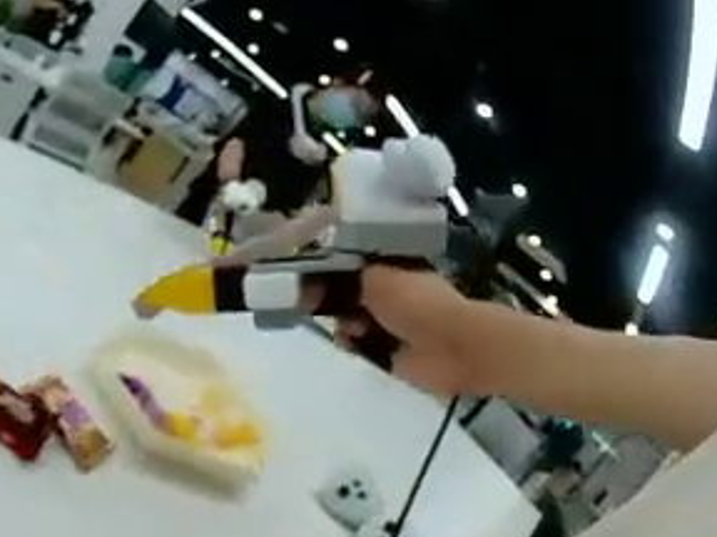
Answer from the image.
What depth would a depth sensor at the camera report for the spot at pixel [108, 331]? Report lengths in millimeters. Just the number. 536
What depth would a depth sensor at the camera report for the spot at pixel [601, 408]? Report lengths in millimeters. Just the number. 307
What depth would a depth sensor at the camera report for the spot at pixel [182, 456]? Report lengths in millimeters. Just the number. 401
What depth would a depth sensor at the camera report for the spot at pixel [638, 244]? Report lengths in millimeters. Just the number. 4572
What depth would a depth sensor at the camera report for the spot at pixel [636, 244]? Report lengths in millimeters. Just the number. 4599
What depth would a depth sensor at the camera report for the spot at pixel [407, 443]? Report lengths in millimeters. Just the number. 1041
